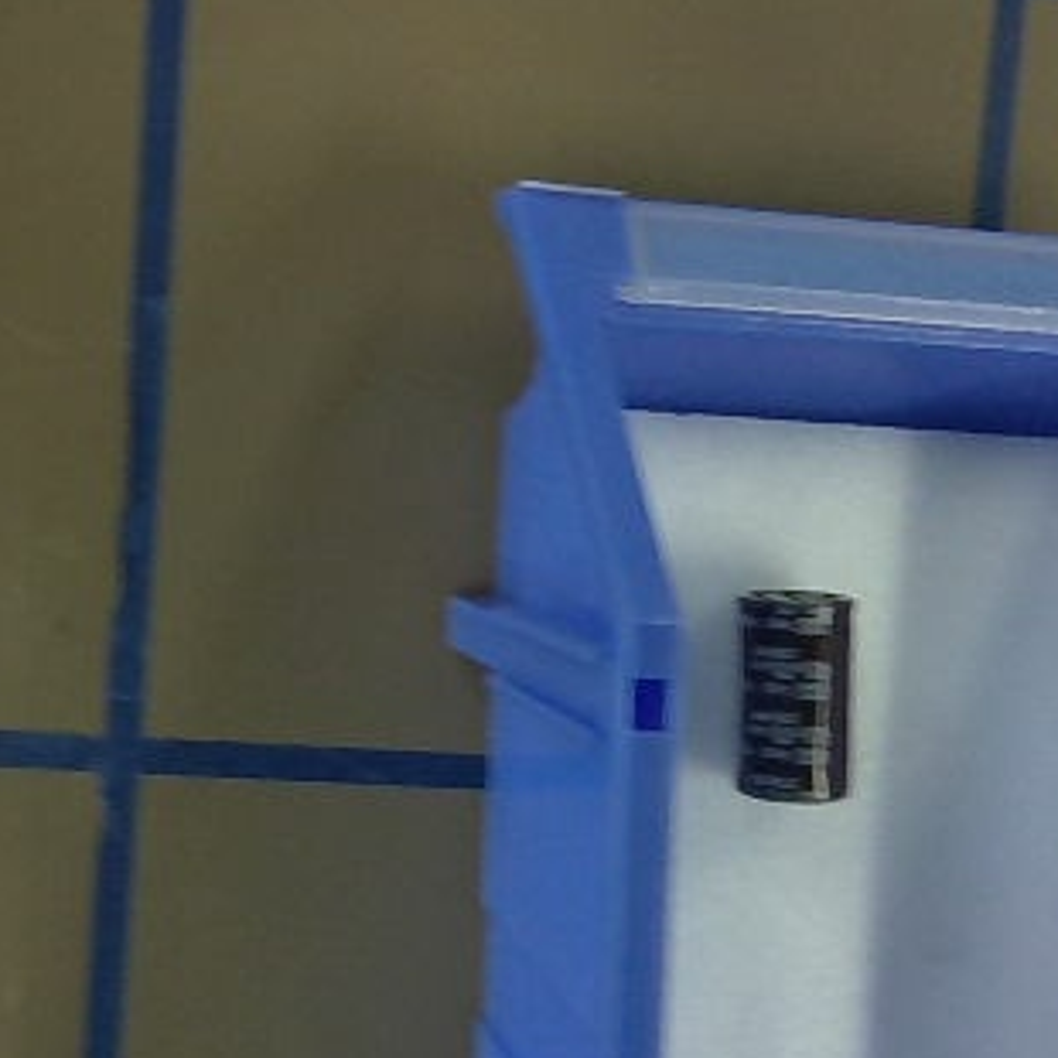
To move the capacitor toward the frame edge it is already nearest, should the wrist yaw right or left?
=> left
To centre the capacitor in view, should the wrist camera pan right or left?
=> right
